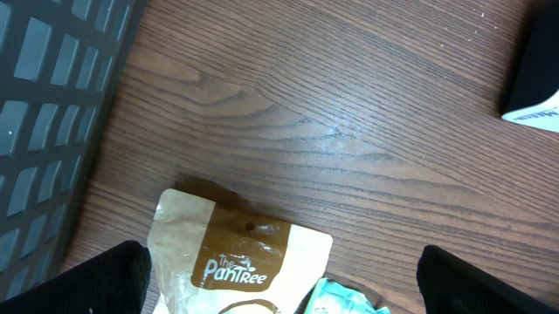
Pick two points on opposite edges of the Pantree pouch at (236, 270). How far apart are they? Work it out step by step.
Real size ≈ 14.3 cm
Opposite edges: (147, 244), (309, 291)
Apparent size = sqrt((309 - 147)^2 + (291 - 244)^2) = 169 px
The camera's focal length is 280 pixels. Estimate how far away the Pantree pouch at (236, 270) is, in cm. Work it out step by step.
Depth = focal length * real size / apparent size = 280 * 14.3 / 169 = 23.7 cm
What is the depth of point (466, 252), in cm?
27.5
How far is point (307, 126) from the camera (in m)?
0.25
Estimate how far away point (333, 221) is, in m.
0.26
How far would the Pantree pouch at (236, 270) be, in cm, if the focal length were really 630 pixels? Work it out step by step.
Depth = focal length * real size / apparent size = 630 * 14.3 / 169 = 53.3 cm
